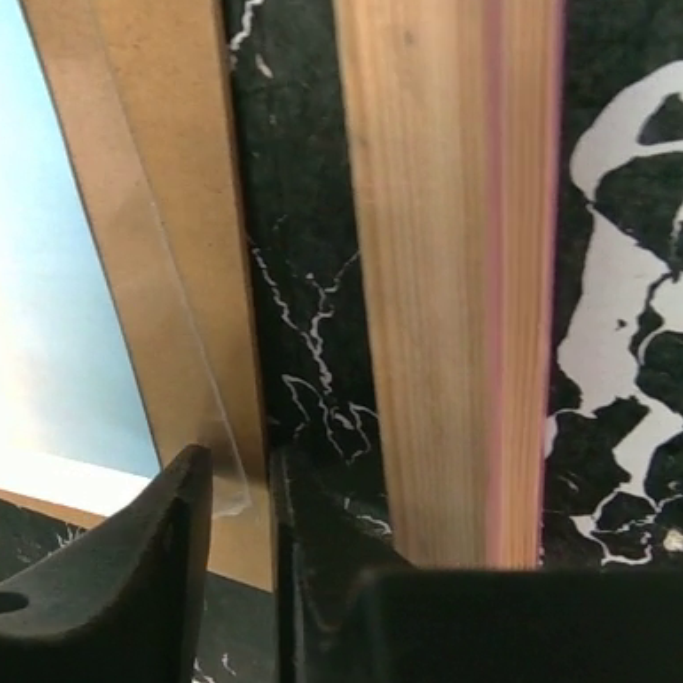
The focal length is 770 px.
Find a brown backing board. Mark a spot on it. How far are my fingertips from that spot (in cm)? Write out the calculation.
Where the fingertips would meet: pixel (235, 463), depth ≈ 14.9 cm
Brown backing board: pixel (449, 4), depth ≈ 8.6 cm
Forward = object depth - fingertip depth = 8.6 - 14.9 = -6.3 cm
Right of the fingertips ≈ 2.7 cm
Down from the fingertips ≈ -5.9 cm
Distance = sqrt(forward^2 + right^2 + down^2) = sqrt((-6.3)^2 + 2.7^2 + (-5.9)^2) = 9.0 cm
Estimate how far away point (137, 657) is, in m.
0.073
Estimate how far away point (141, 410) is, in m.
0.160
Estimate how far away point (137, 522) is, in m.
0.102
